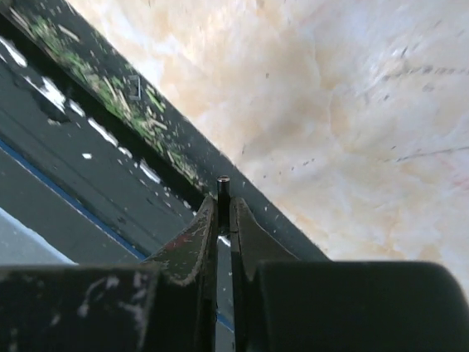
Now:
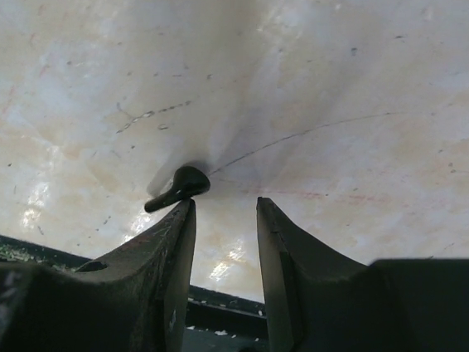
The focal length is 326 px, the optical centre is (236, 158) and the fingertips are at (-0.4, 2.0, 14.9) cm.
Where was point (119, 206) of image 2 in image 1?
[330, 152]
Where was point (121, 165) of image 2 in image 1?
[362, 111]
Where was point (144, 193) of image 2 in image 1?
[362, 147]
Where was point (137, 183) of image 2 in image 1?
[362, 135]
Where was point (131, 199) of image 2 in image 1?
[345, 149]
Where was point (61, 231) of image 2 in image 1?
[261, 157]
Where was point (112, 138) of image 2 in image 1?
[374, 81]
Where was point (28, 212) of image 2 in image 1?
[247, 128]
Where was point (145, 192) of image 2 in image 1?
[363, 147]
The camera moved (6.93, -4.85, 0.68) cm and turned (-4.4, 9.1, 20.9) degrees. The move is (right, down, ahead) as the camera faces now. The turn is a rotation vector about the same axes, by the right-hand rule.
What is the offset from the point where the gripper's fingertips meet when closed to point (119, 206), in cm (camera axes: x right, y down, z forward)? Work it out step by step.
Same point in image 1: (330, 152)
Lens distortion: small
With the camera's turn undone = (330, 152) rotated by (4.4, -9.1, -20.9) degrees = (265, 105)
Disparity in x = 265 − 119 = 146 px
Pixels from centre = 265 − 236 = 29 px
Depth = (focal length × move right − pixels from centre × move ahead) ÷ disparity = (326 × 6.93 − 29 × 0.68) ÷ 146 = (2259.18 − 19.72) ÷ 146 = 2239.46 ÷ 146 = 15.3 cm
Right of the camera = (x − centre x) × depth ÷ focal length = (119 − 236) × 15.3 ÷ 326 = -5.5 cm
Down from the camera = (y − centre y) × depth ÷ focal length = (206 − 158) × 15.3 ÷ 326 = 2.3 cm
From the fingertips = (right, down, depth) − fingertips = (-5.5, 2.3, 15.3) − (-0.4, 2.0, 14.9) = (-5.1, 0.3, 0.4) cm
Would the fingertips close on that exact spot? no
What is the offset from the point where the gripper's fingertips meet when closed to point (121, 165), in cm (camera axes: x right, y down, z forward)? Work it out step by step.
Same point in image 1: (362, 111)
Lens distortion: small
With the camera's turn undone = (362, 111) rotated by (4.4, -9.1, -20.9) degrees = (280, 56)
Disparity in x = 280 − 121 = 159 px
Pixels from centre = 280 − 236 = 44 px
Depth = (focal length × move right − pixels from centre × move ahead) ÷ disparity = (326 × 6.93 − 44 × 0.68) ÷ 159 = (2259.18 − 29.92) ÷ 159 = 2229.26 ÷ 159 = 14.0 cm
Right of the camera = (x − centre x) × depth ÷ focal length = (121 − 236) × 14.0 ÷ 326 = -4.9 cm
Down from the camera = (y − centre y) × depth ÷ focal length = (165 − 158) × 14.0 ÷ 326 = 0.3 cm
From the fingertips = (right, down, depth) − fingertips = (-4.9, 0.3, 14.0) − (-0.4, 2.0, 14.9) = (-4.5, -1.7, -0.9) cm
Would the fingertips close on that exact spot? maybe
